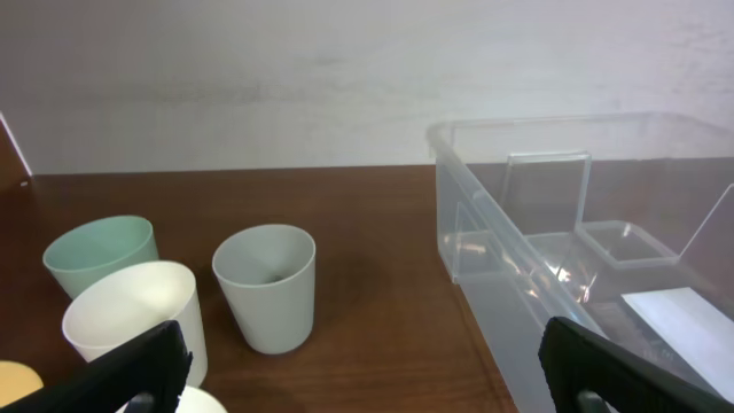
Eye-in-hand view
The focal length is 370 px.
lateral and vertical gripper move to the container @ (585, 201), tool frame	right by 0.25 metres and down by 0.11 metres
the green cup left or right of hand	left
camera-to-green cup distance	0.33 metres
